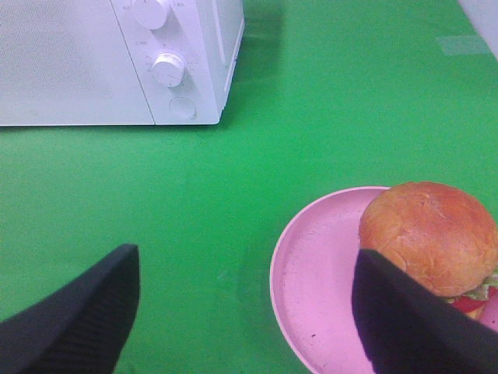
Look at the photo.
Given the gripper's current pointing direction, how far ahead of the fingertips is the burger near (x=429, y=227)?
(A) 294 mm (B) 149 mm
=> (B)
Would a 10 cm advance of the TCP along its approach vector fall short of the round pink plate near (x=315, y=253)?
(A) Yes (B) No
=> (A)
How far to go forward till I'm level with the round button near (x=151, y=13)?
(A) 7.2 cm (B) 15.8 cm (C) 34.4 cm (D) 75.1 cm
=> (C)
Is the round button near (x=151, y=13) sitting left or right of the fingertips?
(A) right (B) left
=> (B)
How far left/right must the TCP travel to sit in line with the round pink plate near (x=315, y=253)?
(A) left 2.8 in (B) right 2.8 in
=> (B)
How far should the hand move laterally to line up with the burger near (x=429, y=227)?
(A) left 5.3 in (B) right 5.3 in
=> (B)
